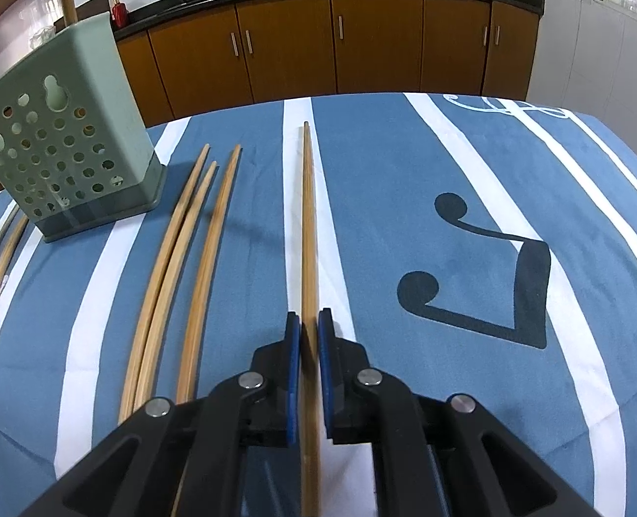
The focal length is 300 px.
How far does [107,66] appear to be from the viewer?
122mm

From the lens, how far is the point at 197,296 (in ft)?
0.466

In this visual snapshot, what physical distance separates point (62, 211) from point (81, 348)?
0.390 feet

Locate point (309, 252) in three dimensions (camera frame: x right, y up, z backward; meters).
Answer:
(-0.005, 0.003, -0.158)

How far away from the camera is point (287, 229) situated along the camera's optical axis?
0.172 m

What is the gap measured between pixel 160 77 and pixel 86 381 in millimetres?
1338

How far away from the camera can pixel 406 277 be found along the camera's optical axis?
146 millimetres

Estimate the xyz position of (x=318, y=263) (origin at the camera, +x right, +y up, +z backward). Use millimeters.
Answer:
(0, -2, -156)

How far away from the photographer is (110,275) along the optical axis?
158 mm

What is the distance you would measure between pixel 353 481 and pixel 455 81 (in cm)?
164.3

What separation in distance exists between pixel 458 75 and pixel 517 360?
5.155ft

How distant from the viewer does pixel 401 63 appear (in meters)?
1.140

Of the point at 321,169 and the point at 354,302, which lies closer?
the point at 354,302

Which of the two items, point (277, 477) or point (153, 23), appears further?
point (153, 23)

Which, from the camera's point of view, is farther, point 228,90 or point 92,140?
point 228,90

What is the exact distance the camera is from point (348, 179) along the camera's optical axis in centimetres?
19.7

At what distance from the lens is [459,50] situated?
108.2 centimetres

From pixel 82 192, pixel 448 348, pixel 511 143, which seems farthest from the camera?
pixel 511 143

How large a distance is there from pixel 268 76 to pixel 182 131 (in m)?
1.071

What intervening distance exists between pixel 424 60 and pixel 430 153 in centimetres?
130.9

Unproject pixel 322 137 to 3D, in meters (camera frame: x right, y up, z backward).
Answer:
(0.004, 0.100, -0.235)

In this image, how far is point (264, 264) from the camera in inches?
6.19

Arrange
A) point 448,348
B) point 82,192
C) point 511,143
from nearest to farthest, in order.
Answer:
point 448,348 < point 82,192 < point 511,143
